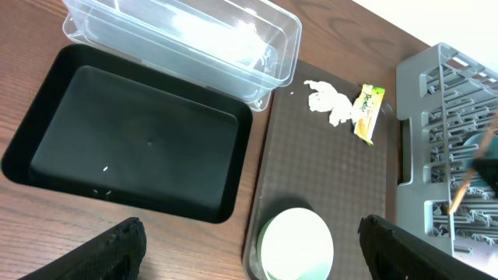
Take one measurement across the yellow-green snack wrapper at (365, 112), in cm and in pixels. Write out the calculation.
Real size ≈ 11.2 cm
Edges: (360, 137), (371, 86)
Size in pixels = √((371 − 360)² + (137 − 86)²) = 52 px
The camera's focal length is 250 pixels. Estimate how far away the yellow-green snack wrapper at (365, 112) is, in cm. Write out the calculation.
Depth = focal length × real size ÷ size in pixels = 250 × 11.2 ÷ 52 = 53.8 cm
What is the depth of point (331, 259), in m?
0.376
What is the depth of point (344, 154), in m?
0.491
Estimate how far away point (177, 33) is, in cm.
42.4
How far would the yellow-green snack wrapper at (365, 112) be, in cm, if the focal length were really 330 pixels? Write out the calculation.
Depth = focal length × real size ÷ size in pixels = 330 × 11.2 ÷ 52 = 71.1 cm
